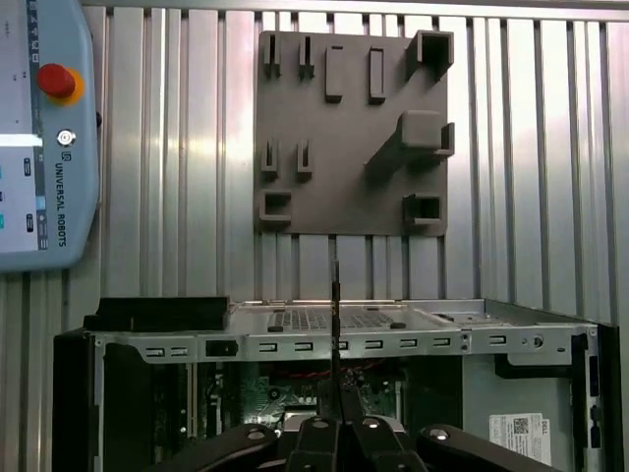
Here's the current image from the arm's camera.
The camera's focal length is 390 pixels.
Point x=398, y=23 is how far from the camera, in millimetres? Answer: The camera is 438 mm from point x=398, y=23.
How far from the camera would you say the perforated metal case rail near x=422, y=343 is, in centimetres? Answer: Estimated at 24.7 cm.
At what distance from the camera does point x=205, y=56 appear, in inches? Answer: Around 16.4 in.
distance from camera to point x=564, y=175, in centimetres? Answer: Around 43.6 cm.
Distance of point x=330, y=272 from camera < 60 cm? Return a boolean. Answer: True
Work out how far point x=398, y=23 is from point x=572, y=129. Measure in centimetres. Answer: Roughly 23.2 cm.
